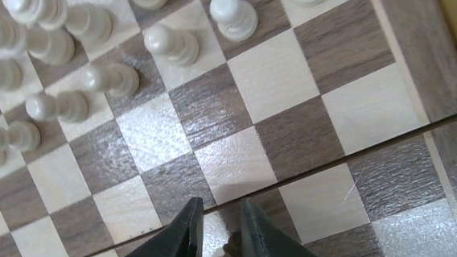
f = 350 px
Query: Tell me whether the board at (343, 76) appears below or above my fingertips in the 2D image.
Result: above
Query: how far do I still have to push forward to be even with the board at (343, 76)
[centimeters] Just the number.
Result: 3.5
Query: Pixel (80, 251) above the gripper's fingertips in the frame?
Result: no
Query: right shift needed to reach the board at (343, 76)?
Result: yes
